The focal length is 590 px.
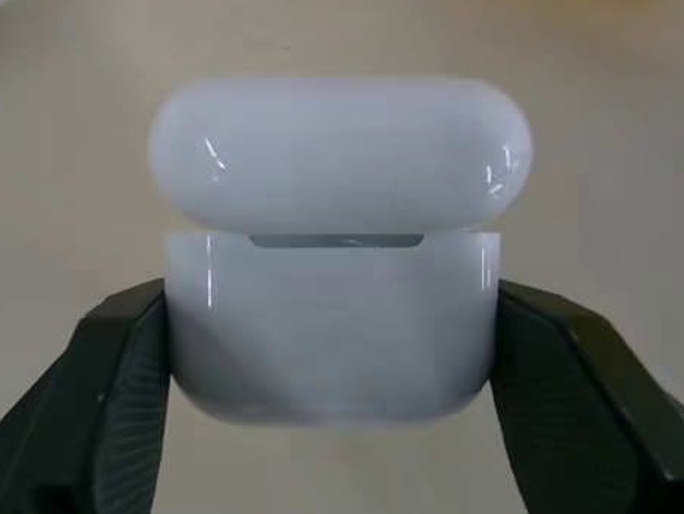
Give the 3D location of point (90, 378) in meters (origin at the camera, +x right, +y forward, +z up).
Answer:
(-0.029, 0.065, -0.014)

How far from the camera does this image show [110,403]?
0.063m

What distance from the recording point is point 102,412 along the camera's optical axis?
6.2 cm

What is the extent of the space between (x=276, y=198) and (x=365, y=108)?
1.6 centimetres

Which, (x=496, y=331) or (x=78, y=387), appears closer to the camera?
(x=78, y=387)

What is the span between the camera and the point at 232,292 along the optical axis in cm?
8.2

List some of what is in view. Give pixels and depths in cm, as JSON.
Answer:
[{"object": "white case", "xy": [336, 262], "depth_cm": 8.3}]

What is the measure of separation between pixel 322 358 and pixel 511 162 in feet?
0.120

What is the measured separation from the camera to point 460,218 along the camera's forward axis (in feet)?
0.261

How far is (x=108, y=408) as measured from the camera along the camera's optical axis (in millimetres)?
63

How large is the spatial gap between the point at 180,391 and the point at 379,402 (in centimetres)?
3.3

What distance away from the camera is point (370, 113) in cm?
7.6

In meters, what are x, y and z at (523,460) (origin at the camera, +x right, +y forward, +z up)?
(0.025, 0.083, -0.028)

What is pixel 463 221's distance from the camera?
80mm

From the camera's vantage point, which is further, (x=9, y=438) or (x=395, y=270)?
(x=395, y=270)

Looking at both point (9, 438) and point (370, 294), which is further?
point (370, 294)

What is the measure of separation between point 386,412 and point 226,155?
43 millimetres

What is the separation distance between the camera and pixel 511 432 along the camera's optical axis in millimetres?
87
